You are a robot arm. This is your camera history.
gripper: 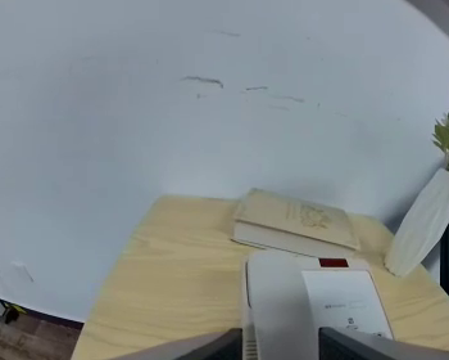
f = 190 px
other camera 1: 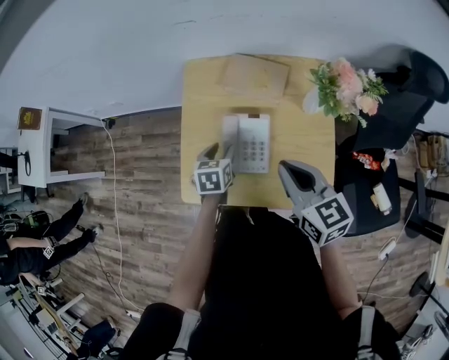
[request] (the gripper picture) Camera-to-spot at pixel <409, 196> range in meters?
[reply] roughly 0.431m
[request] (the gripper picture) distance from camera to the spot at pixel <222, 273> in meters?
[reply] roughly 0.262m
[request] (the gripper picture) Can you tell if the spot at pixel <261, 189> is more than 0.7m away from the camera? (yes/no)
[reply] no
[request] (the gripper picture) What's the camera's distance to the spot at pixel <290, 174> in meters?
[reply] roughly 0.452m
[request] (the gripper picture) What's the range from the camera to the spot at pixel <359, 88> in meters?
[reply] roughly 0.376m
